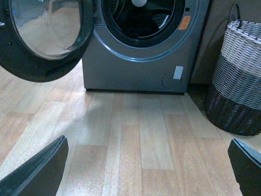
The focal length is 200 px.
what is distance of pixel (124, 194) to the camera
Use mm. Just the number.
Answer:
634
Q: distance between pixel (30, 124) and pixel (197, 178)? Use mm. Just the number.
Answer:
747
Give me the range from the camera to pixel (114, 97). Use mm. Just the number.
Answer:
1136
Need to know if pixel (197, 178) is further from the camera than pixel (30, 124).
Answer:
Nope
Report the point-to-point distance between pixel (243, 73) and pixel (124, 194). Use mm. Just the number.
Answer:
645
